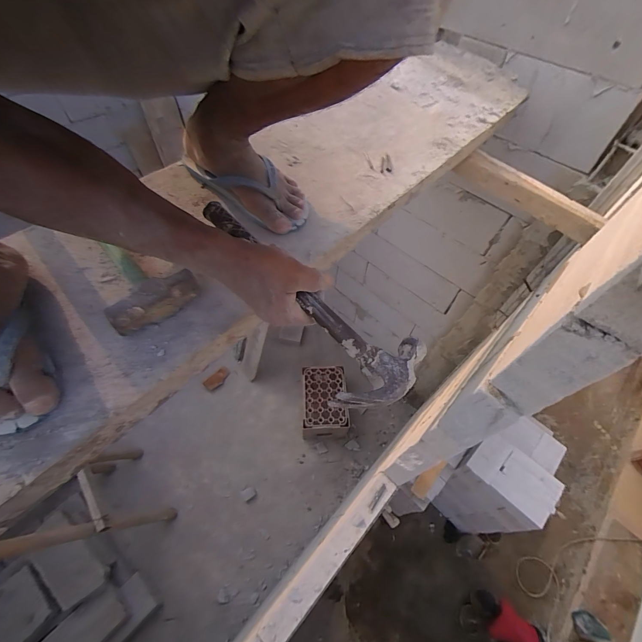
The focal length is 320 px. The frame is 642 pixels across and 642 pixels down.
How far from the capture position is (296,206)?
49.2 centimetres

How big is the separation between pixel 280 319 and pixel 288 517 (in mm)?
2128

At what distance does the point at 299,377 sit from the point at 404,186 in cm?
218.3

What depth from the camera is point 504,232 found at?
116.7 centimetres

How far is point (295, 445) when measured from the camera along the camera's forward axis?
228.5 centimetres

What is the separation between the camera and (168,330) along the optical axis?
0.39 m

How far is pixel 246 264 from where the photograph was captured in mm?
283

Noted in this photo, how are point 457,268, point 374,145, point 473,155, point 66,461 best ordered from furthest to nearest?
point 457,268, point 473,155, point 374,145, point 66,461

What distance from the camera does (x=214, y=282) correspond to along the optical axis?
0.42 metres

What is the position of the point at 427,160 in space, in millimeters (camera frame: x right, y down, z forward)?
(209, -314, 621)

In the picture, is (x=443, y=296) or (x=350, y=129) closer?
(x=350, y=129)

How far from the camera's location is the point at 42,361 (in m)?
0.33

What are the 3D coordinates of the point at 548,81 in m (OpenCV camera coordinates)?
(0.612, -0.641, 0.844)

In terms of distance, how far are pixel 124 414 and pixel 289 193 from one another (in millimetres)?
373

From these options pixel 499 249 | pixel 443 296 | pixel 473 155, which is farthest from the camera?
pixel 443 296

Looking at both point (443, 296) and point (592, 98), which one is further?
point (443, 296)

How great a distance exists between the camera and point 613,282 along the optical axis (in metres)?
0.30

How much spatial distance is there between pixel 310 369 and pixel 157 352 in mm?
1976

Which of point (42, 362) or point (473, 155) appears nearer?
point (42, 362)

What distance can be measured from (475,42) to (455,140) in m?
0.51

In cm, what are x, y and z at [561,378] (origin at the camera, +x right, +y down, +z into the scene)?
(30.9, 7.4, 40.5)

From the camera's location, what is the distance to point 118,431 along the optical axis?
35.3cm

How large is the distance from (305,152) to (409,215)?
960mm
